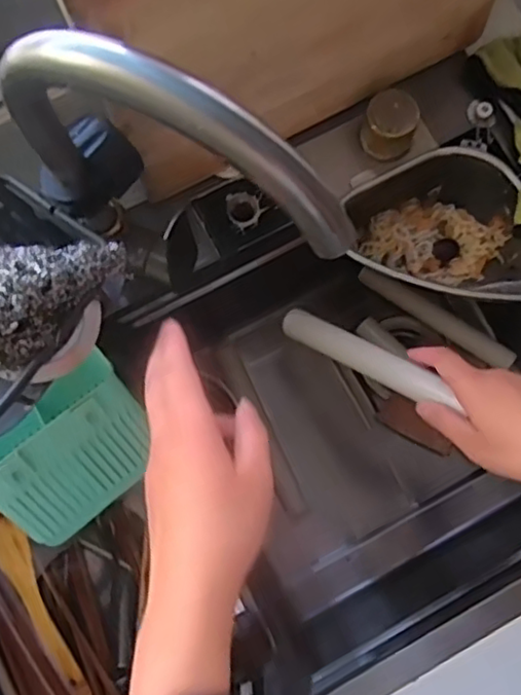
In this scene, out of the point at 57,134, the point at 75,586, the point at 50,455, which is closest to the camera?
the point at 57,134

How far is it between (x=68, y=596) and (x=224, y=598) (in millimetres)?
337

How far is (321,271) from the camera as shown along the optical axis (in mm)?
783

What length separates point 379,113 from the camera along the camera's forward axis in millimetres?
565

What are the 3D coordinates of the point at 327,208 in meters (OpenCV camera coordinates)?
(0.031, -0.063, 0.297)

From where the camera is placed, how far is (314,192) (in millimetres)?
289

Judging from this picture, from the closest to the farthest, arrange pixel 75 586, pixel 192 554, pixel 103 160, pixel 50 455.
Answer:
pixel 192 554
pixel 103 160
pixel 50 455
pixel 75 586

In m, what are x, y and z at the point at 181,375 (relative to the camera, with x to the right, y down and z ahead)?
(-0.044, 0.016, 0.371)

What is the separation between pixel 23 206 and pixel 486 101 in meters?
0.43

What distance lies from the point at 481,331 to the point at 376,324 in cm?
12.5

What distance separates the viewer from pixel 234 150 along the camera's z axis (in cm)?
26.9

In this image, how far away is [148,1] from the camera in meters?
0.41

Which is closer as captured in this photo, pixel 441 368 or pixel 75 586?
pixel 441 368

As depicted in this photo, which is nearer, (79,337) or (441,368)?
(79,337)

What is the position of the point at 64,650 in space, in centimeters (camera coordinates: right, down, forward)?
(-17.1, 26.4, 57.7)

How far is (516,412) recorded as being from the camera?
1.454ft

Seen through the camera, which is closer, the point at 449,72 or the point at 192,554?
the point at 192,554

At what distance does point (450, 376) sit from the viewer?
1.592 feet

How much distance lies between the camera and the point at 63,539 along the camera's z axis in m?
0.57

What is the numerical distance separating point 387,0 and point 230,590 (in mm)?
452

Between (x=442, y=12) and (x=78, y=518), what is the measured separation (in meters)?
0.53

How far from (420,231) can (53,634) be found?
1.669 feet

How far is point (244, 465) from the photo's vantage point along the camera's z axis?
13.41 inches
